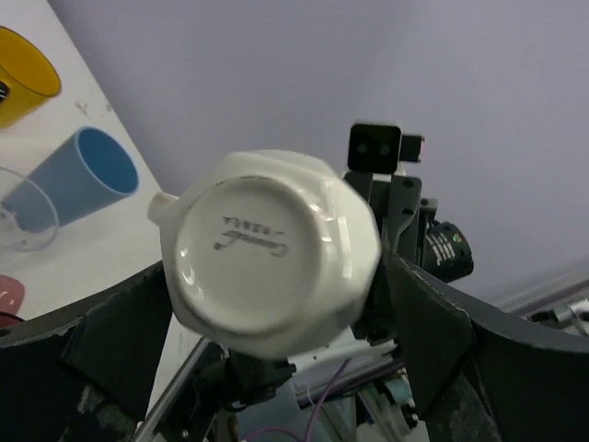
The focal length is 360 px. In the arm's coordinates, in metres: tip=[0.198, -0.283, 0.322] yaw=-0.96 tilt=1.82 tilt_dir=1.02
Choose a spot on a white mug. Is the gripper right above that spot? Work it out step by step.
White mug: pixel (271, 241)
Where the gripper would land: (280, 283)
Gap right in the image: about -0.023 m
Gap up in the image: about -0.018 m, ignoring height (the point only appears above the landing spot because of the viewpoint)
Image right, in the arm's axes = (cos(yaw), sin(yaw)) = (cos(-0.96), sin(-0.96)) = (0.574, -0.819)
Image up, in the arm's axes = (-sin(yaw), cos(yaw)) = (0.819, 0.574)
Move = gap right * image right + gap up * image up = -0.023 * (0.574, -0.819) + (-0.018) * (0.819, 0.574) = (-0.028, 0.009) m
New position = tip + move = (0.198, -0.283) + (-0.028, 0.009) = (0.170, -0.274) m
Distance to move = sqrt((-0.028)^2 + 0.009^2) = 0.029 m
Lined up (within 0.02 m)? 0.029 >= 0.02, so no
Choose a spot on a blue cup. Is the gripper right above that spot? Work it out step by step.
Blue cup: pixel (80, 169)
Where the gripper would land: (280, 283)
Gap right in the image: about -0.108 m
Gap up in the image: about 0.229 m
Image right, in the arm's axes = (cos(yaw), sin(yaw)) = (cos(-0.96), sin(-0.96)) = (0.574, -0.819)
Image up, in the arm's axes = (-sin(yaw), cos(yaw)) = (0.819, 0.574)
Move = gap right * image right + gap up * image up = -0.108 * (0.574, -0.819) + 0.229 * (0.819, 0.574) = (0.126, 0.220) m
New position = tip + move = (0.198, -0.283) + (0.126, 0.220) = (0.324, -0.063) m
Distance to move = sqrt(0.126^2 + 0.220^2) = 0.254 m
Lined up (within 0.02 m)? 0.254 >= 0.02, so no
